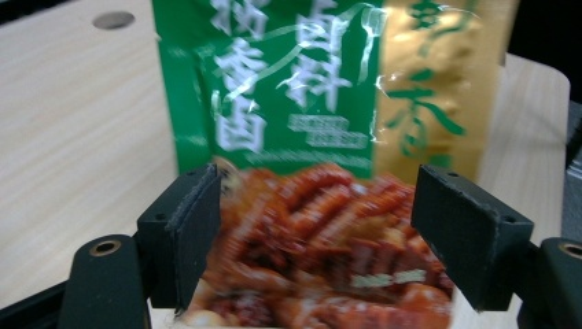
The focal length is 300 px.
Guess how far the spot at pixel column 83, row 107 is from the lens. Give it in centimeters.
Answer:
28.2
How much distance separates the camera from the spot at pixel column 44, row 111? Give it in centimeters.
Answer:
27.6
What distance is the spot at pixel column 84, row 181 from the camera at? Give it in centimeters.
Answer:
23.2
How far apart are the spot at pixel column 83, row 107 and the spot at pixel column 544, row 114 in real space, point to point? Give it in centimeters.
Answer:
46.9
